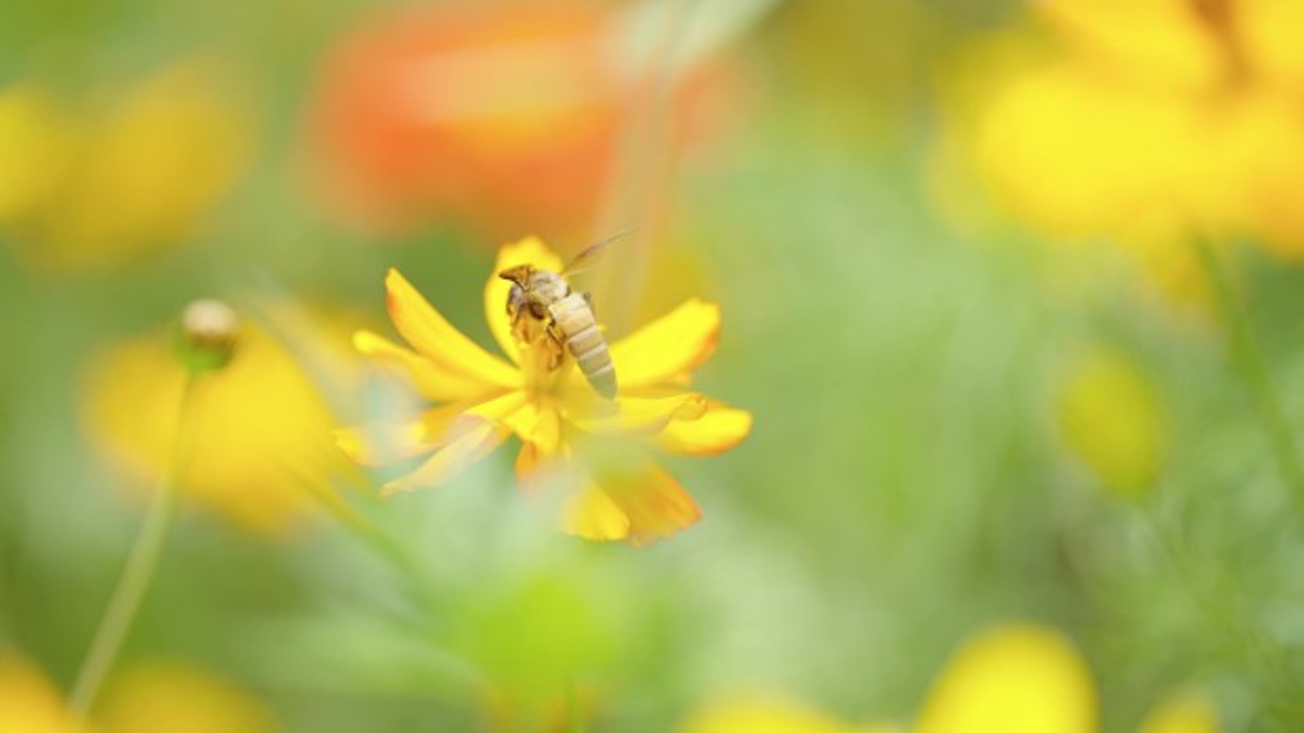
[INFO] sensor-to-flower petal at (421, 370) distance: 26.0cm.
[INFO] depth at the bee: 28.3cm.
